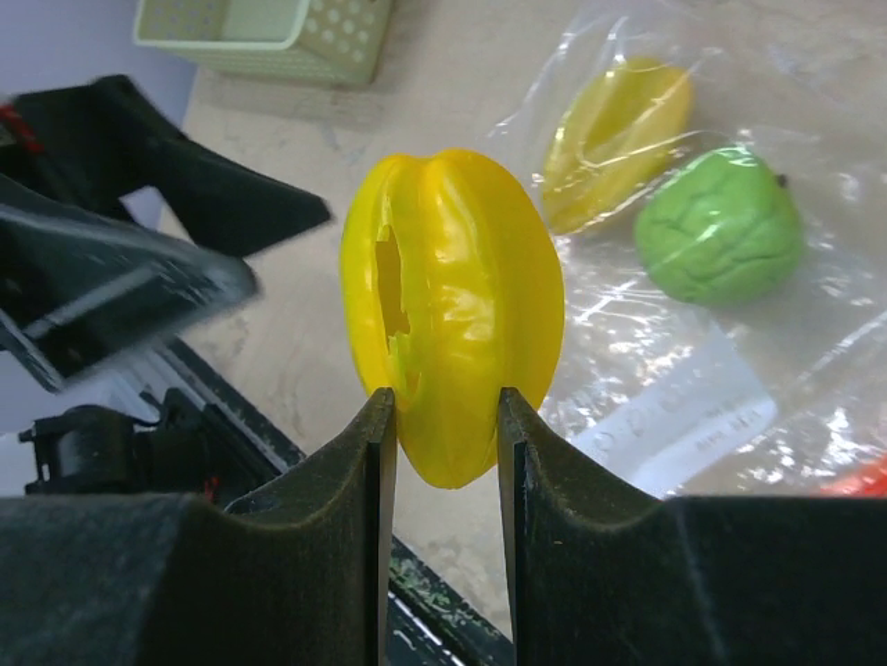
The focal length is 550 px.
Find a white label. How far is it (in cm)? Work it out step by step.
Location: (710, 405)
Opposite edges: (648, 387), (709, 465)
Apparent size = sqrt((709 - 648)^2 + (465 - 387)^2) = 99 px
Physical size ≈ 4.1 cm
Distance from the camera = focal length * physical size / apparent size = 550 * 4.1 / 99 = 22.8 cm
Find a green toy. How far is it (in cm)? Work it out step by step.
Location: (718, 235)
Opposite edges: (686, 167), (752, 298)
Apparent size = sqrt((752 - 686)^2 + (298 - 167)^2) = 147 px
Physical size ≈ 6.2 cm
Distance from the camera = focal length * physical size / apparent size = 550 * 6.2 / 147 = 23.2 cm
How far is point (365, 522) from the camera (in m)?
0.078
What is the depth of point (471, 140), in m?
0.380
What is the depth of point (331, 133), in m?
0.475
